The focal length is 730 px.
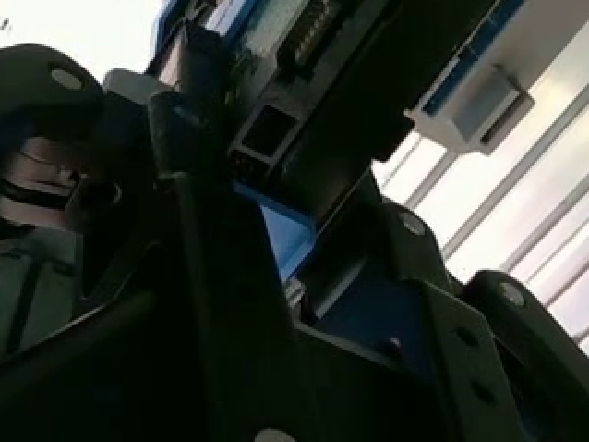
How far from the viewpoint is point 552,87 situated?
1.276 ft

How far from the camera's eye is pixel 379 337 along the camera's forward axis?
11.4 centimetres

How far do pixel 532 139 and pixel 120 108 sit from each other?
331mm

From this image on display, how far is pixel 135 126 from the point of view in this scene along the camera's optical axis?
117 mm

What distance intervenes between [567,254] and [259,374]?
415 millimetres

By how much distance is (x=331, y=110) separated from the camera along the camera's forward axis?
0.114 m

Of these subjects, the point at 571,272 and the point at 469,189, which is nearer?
the point at 469,189

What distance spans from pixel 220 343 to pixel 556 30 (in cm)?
33.0

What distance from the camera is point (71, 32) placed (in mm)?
342

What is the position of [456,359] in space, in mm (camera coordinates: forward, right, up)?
(99, 20, -17)

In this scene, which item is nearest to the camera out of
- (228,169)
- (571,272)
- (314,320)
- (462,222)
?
(228,169)

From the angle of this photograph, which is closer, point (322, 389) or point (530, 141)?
point (322, 389)

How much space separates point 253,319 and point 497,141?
0.306 m

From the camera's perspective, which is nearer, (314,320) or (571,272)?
(314,320)

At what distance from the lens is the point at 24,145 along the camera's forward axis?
0.335 feet

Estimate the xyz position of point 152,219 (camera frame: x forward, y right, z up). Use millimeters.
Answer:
(100, -20, 0)

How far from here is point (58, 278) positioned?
143.3cm

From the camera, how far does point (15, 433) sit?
0.216ft

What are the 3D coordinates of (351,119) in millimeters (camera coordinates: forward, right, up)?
(115, 9, 16)

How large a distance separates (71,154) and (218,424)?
0.178 feet

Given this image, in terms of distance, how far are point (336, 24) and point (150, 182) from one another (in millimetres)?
38

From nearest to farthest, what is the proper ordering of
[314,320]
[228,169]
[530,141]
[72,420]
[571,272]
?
1. [72,420]
2. [228,169]
3. [314,320]
4. [530,141]
5. [571,272]

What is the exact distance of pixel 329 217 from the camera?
0.415ft
